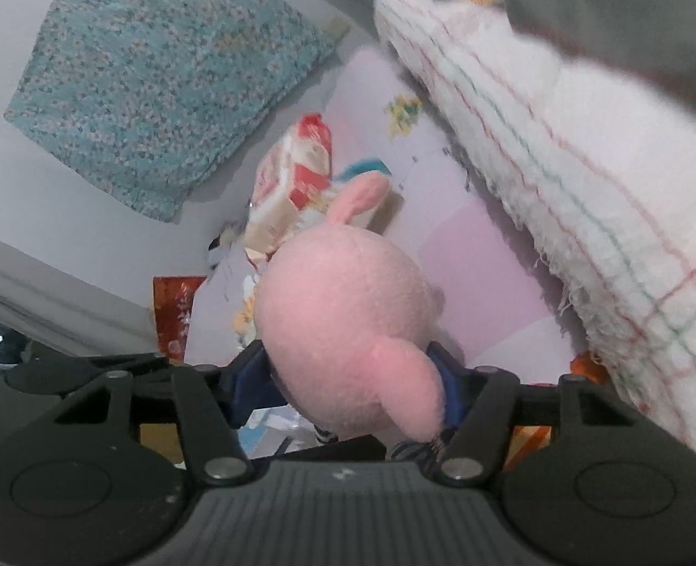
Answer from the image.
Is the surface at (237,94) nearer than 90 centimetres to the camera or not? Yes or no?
No
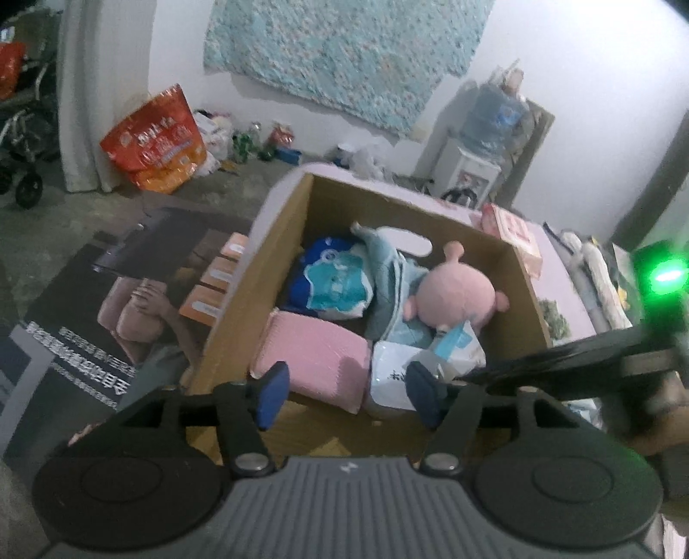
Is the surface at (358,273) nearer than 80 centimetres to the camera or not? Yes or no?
Yes
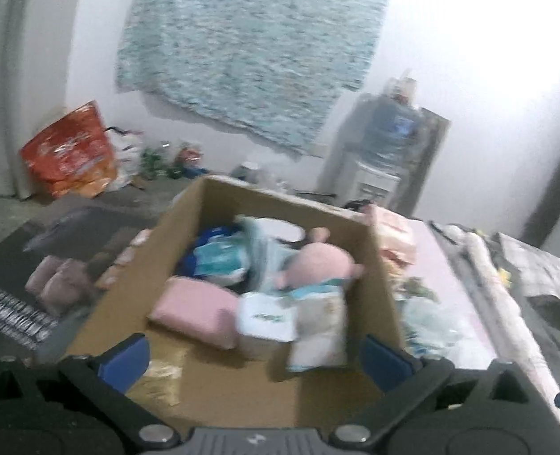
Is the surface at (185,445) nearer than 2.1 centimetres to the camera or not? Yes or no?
No
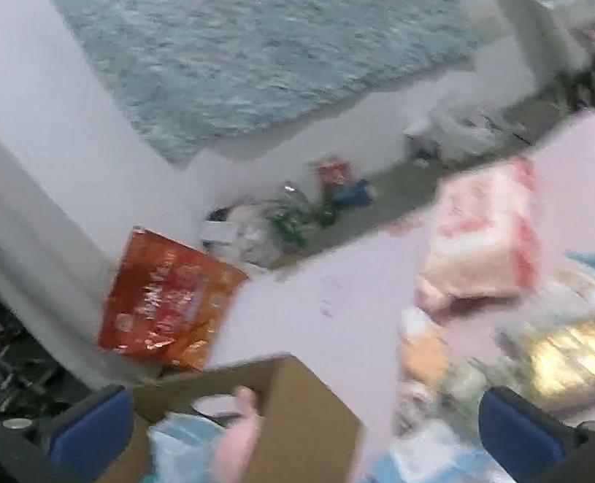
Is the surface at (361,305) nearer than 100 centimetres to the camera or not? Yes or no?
Yes
